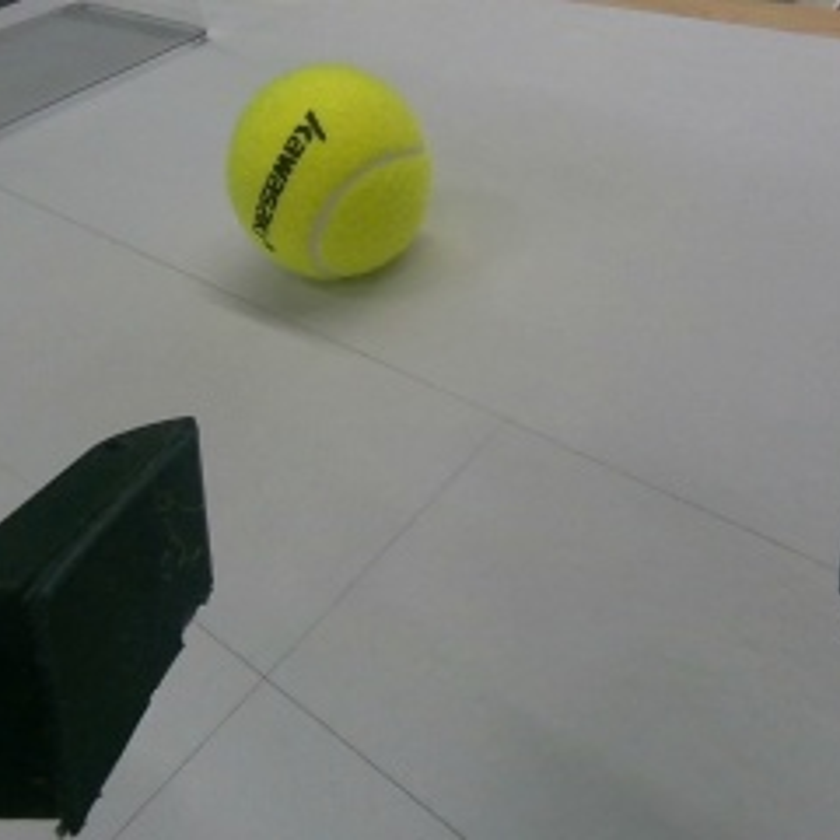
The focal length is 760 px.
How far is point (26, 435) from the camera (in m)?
0.23
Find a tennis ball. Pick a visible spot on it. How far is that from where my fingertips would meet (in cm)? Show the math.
Where the fingertips would meet: at (513, 478), depth: about 11.2 cm
Tennis ball: at (327, 159), depth: about 22.3 cm
Ahead = object depth - fingertip depth = 22.3 - 11.2 = 11.1 cm
Right of the fingertips: about -4.6 cm
Down from the fingertips: about -8.5 cm
Total distance = sqrt(ahead^2 + right^2 + down^2) = sqrt(11.1^2 + (-4.6)^2 + (-8.5)^2) = 14.7 cm
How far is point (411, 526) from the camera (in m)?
0.19
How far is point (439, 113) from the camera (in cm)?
35.3
